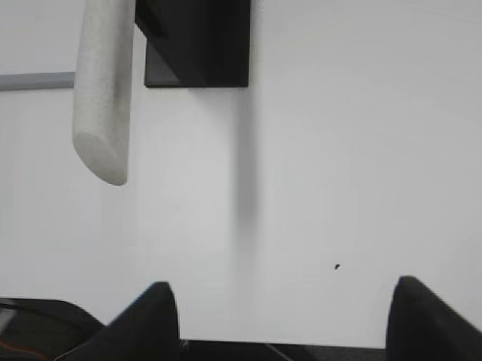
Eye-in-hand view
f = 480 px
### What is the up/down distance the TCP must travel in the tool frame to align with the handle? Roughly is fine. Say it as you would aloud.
Thirty-seven millimetres up.

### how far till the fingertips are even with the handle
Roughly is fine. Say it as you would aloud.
One hundred twelve millimetres.

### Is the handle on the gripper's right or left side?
Left.

